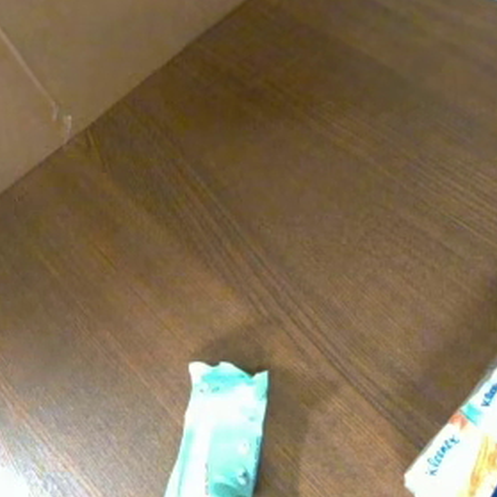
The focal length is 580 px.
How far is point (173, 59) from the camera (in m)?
0.66
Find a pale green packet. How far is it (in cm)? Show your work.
Position in the image: (218, 458)
Edges: (184, 436), (259, 449)
Apparent size = sqrt((259 - 184)^2 + (449 - 436)^2) = 76 px
True size: about 5.3 cm
Depth = focal length * true size / apparent size = 580 * 5.3 / 76 = 40.4 cm
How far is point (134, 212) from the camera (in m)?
0.55
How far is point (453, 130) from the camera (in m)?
0.54
